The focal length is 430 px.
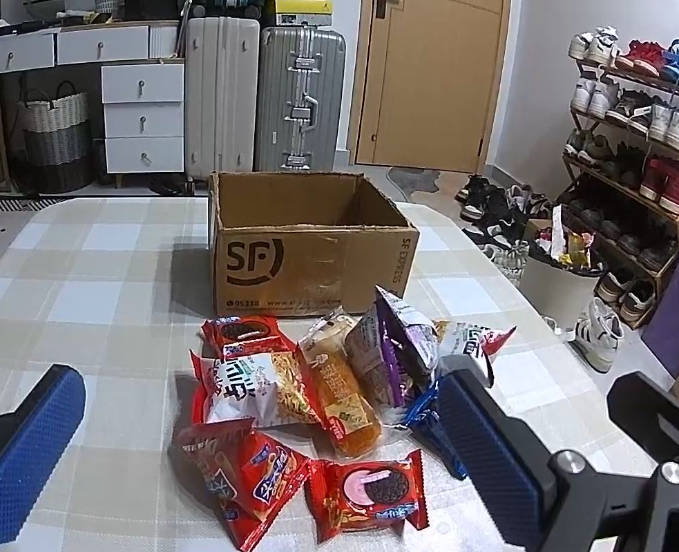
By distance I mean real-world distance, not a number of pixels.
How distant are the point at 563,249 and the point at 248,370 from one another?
1331 mm

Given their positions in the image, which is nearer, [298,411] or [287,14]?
[298,411]

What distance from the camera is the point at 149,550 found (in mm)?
243

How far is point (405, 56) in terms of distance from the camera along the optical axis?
8.111ft

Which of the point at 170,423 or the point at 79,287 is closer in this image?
the point at 170,423

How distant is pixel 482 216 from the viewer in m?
2.28

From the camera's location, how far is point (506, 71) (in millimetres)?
2722

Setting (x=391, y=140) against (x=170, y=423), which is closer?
(x=170, y=423)

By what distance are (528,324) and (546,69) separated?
8.437 feet

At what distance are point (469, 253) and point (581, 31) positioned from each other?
2.31m

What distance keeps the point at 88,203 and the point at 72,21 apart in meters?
1.68

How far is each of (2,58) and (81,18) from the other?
0.47 metres

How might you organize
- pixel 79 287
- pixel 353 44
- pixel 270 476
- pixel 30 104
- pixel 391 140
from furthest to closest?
pixel 391 140 → pixel 353 44 → pixel 30 104 → pixel 79 287 → pixel 270 476

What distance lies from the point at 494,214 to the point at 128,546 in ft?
7.57

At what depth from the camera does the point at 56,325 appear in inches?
16.26

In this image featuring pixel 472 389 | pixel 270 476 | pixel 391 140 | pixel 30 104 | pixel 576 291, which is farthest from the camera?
pixel 391 140

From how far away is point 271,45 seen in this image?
5.782 ft

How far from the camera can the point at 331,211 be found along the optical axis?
0.63 meters

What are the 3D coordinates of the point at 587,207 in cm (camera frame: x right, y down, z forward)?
(129.6, -32.0, 190.1)

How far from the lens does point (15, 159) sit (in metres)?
1.73

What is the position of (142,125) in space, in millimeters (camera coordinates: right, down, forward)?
(-937, -732, 1802)

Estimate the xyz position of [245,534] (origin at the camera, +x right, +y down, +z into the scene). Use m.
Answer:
(-0.059, 0.188, 0.260)

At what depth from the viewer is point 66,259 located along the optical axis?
52.5cm
